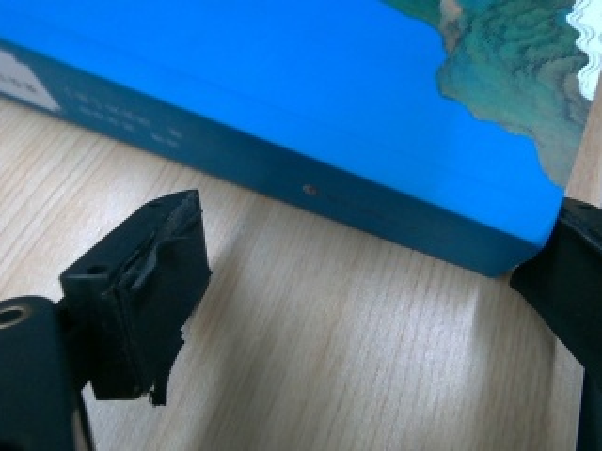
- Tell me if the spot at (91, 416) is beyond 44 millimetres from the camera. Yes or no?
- Yes.
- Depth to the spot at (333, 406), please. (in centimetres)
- 9.0 centimetres.
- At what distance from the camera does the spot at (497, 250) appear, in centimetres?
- 8.2 centimetres.
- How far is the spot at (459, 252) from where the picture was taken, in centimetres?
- 9.0 centimetres.
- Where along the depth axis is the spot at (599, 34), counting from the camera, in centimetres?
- 8.7 centimetres.
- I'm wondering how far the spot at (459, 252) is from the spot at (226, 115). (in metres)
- 0.059 metres.
